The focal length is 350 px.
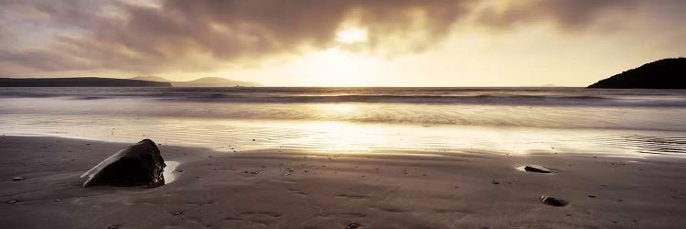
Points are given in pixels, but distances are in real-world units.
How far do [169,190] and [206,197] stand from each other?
0.64 m

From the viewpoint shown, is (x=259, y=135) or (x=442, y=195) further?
(x=259, y=135)

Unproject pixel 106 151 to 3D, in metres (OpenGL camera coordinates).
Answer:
(-5.09, -0.80, -7.61)

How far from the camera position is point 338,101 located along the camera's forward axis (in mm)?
38656

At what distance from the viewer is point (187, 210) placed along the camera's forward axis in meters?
3.81

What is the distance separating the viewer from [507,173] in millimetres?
5594

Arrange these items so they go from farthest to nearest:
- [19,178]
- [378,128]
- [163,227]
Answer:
[378,128], [19,178], [163,227]

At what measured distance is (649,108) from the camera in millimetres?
23672

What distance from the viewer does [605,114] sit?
61.5 feet

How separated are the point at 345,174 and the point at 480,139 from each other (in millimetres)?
5615

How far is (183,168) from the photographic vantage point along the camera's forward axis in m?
6.17

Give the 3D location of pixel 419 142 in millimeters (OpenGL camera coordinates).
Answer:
(1957, -715, -9055)

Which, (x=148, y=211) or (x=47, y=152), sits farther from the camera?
(x=47, y=152)

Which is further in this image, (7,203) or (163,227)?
(7,203)

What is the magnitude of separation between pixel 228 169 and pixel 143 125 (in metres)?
9.91

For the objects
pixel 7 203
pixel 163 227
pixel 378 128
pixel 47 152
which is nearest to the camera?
pixel 163 227

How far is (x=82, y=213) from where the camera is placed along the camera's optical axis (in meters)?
3.67

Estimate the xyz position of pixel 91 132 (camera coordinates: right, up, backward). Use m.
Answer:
(-8.15, -0.58, -11.43)

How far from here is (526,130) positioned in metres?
12.0

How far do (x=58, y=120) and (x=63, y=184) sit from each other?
45.6 ft

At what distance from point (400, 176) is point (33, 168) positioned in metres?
6.04

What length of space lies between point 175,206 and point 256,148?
4229 mm

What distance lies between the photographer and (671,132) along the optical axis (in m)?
11.4
